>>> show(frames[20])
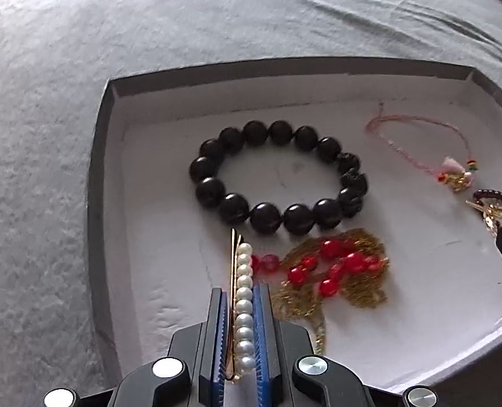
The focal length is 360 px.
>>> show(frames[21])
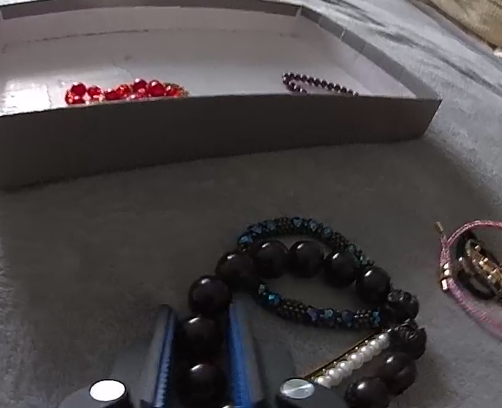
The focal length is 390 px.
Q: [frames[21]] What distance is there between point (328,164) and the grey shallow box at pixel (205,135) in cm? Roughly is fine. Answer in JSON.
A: {"result_cm": 7}
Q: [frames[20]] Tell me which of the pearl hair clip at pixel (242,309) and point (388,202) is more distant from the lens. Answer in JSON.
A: {"result": "point (388,202)"}
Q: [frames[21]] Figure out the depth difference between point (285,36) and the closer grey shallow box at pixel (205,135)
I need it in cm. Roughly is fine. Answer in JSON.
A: {"result_cm": 19}
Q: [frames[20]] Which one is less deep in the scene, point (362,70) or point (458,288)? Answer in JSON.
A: {"result": "point (458,288)"}
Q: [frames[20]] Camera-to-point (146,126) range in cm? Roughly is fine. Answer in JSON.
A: {"result_cm": 20}
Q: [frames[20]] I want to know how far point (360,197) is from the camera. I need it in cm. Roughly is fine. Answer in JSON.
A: {"result_cm": 17}
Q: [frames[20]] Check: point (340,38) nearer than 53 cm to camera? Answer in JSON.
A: {"result": true}
